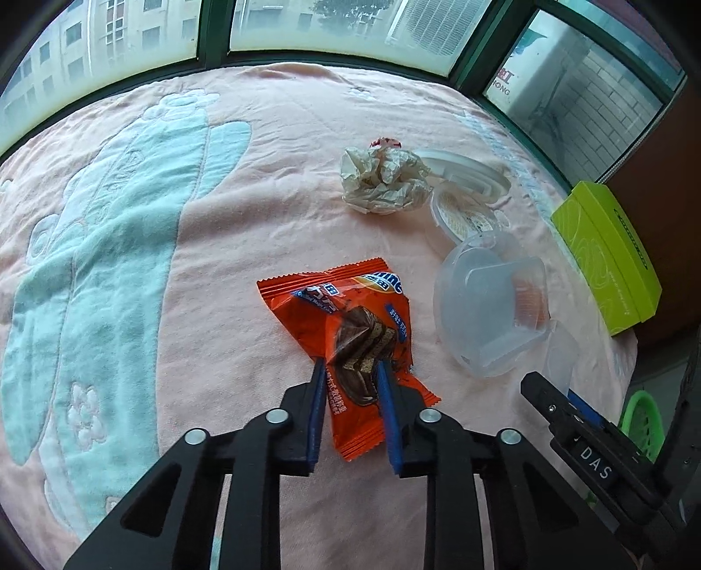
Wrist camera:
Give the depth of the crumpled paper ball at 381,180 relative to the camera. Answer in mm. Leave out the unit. 177
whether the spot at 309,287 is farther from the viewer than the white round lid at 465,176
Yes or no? No
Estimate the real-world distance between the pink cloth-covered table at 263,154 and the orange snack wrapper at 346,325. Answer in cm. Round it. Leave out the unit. 18
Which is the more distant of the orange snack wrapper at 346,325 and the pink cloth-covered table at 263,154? pink cloth-covered table
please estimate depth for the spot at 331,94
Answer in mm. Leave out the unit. 291
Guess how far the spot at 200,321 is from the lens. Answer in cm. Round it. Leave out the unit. 13
